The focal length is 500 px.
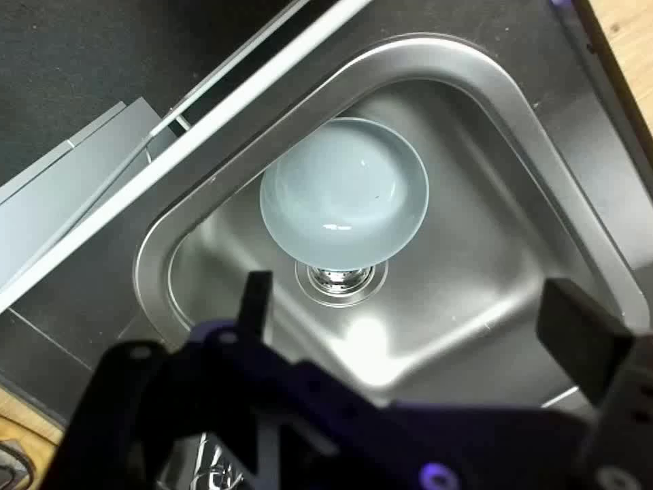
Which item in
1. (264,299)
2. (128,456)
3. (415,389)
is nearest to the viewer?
(128,456)

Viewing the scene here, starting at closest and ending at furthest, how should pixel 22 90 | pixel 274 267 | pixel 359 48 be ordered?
pixel 359 48, pixel 274 267, pixel 22 90

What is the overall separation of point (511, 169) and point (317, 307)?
11.75 inches

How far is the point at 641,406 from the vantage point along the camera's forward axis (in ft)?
0.30

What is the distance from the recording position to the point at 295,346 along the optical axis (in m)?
0.69

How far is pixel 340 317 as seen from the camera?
69.0 cm

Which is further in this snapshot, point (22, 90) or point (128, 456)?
point (22, 90)

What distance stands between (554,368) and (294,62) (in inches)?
18.76

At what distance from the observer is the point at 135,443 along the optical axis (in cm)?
8.2

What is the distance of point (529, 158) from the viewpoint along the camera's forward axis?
1.550 ft

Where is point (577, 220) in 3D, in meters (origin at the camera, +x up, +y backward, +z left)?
(0.024, -0.515, -0.252)

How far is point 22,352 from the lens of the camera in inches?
17.67

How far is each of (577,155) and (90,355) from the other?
0.51m

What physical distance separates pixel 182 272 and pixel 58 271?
4.44 inches

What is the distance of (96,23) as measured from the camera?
1.20m

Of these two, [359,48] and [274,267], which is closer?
[359,48]

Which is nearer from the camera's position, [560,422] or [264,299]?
[560,422]

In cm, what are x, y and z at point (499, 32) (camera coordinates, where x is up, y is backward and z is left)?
(17.4, -41.5, -14.1)

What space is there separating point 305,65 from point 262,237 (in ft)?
0.90

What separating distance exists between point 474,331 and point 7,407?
61.1 centimetres

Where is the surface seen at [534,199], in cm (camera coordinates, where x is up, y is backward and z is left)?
(5.3, -58.4, -23.8)

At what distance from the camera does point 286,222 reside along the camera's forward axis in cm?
59.1

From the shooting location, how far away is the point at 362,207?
612 mm
